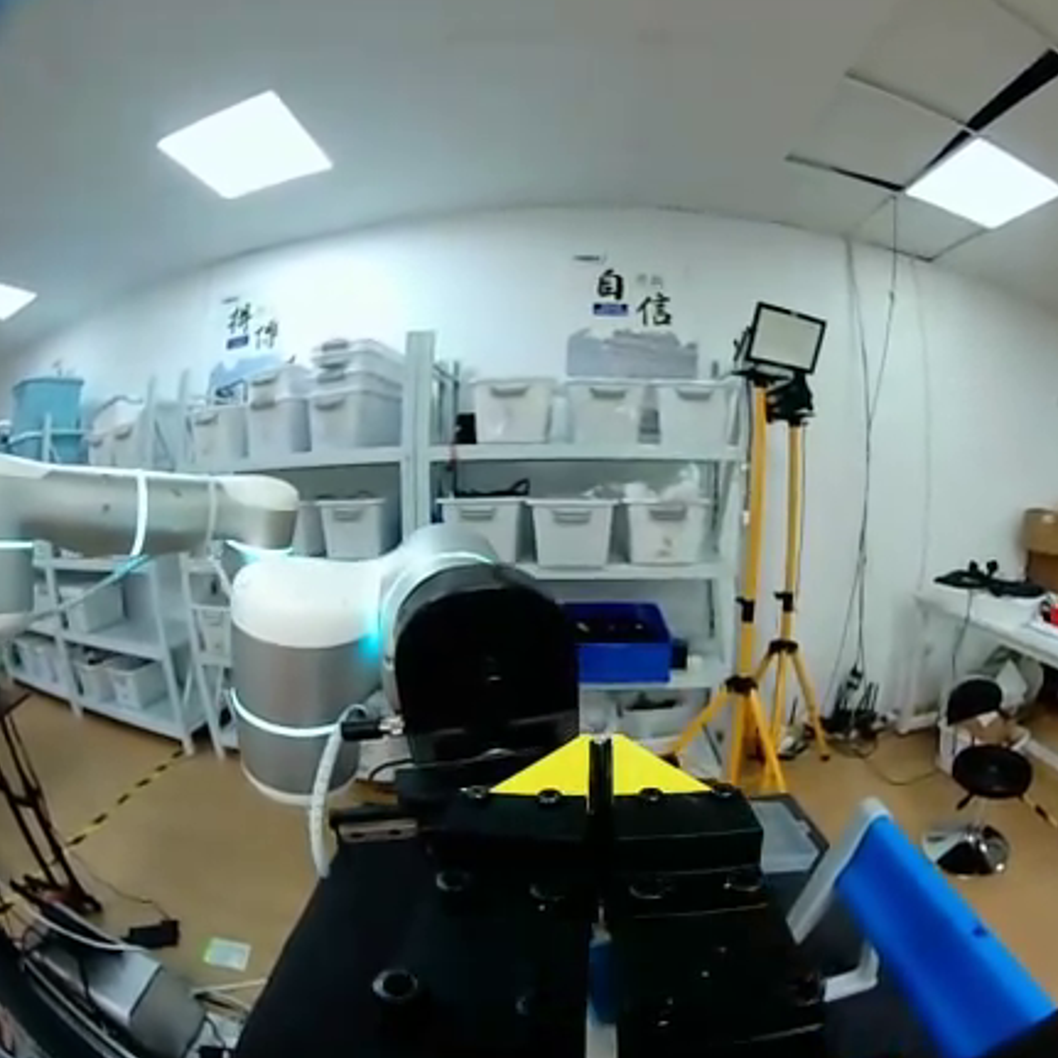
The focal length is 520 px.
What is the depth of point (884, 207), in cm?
180.4
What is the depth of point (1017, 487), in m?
2.43
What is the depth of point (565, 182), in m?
1.91
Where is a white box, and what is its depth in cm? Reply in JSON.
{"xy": [570, 526], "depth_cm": 170.5}
